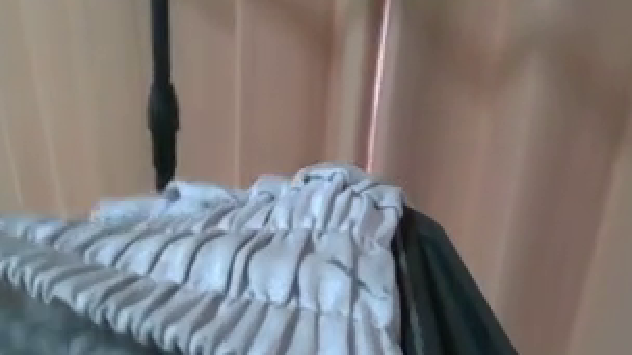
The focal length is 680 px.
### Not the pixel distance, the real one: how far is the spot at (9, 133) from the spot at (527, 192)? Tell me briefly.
Close to 85.9 cm.

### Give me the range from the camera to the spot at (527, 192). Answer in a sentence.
That's 71.0 cm.

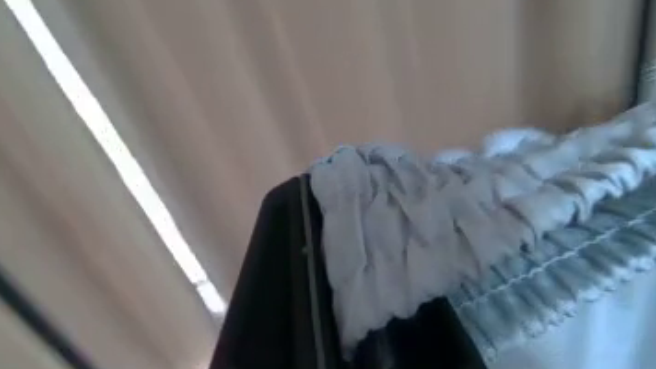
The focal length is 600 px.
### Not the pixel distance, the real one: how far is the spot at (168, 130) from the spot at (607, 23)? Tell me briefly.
Close to 72.8 cm.

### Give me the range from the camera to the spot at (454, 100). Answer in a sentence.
That's 96.5 cm.

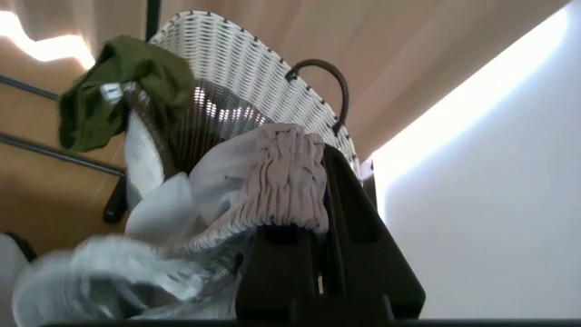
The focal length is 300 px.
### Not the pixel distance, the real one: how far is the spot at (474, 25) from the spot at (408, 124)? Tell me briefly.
Close to 35.0 cm.

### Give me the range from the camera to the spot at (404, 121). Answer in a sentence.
That's 99.5 cm.

